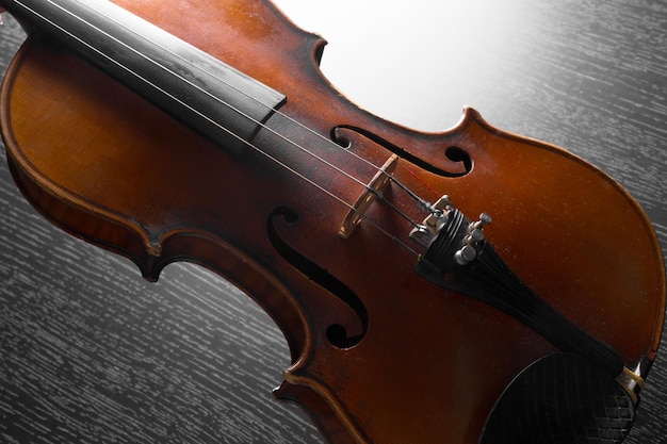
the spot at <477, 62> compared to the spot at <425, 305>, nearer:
the spot at <425, 305>
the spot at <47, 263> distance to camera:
51.1 centimeters
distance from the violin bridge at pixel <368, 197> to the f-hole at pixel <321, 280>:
4.1 centimeters
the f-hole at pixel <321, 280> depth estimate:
40.8 centimeters
